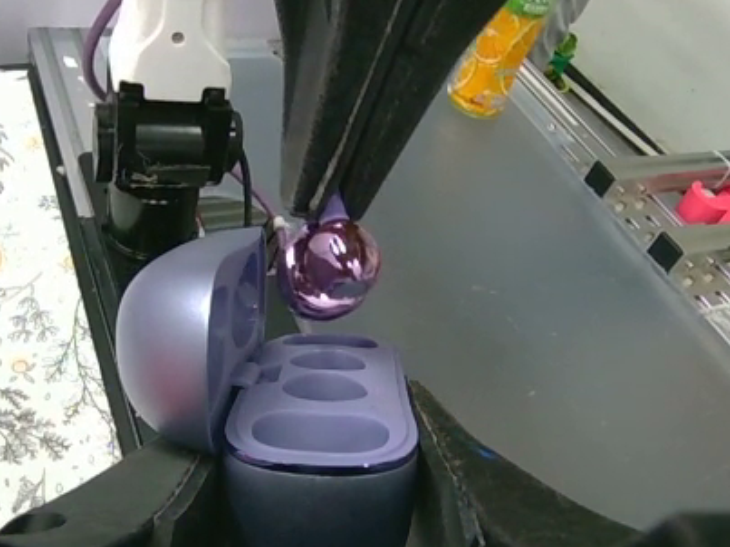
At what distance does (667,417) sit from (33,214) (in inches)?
19.66

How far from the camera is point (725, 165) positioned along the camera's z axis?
2.679 ft

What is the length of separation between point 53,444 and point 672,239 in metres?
0.564

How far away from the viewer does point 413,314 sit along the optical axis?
551mm

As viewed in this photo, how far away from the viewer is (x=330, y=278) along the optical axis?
11.9 centimetres

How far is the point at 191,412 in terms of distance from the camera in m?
0.090

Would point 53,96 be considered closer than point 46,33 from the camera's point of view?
Yes

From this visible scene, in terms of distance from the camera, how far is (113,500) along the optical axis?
80 mm

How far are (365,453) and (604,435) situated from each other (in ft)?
1.542

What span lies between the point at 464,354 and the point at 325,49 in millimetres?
447

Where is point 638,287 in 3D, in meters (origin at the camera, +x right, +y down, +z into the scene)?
(0.248, 0.013, 0.655)

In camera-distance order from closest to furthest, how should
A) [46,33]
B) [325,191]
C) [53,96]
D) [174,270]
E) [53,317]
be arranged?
[174,270]
[325,191]
[53,317]
[53,96]
[46,33]

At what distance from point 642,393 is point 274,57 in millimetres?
493

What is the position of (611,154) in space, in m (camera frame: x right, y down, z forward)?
(0.265, -0.127, 0.783)

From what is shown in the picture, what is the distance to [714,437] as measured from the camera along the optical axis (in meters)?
0.548

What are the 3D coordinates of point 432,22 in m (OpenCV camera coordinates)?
(0.009, -0.034, 0.098)

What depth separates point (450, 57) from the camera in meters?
0.103

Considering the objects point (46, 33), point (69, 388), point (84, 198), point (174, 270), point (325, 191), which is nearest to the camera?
point (174, 270)

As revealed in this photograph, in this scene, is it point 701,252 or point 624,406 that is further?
point 701,252

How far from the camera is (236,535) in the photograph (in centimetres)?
9.4

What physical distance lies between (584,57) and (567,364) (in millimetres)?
2246

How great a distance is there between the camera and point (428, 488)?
0.311ft

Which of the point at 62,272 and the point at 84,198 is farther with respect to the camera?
the point at 84,198
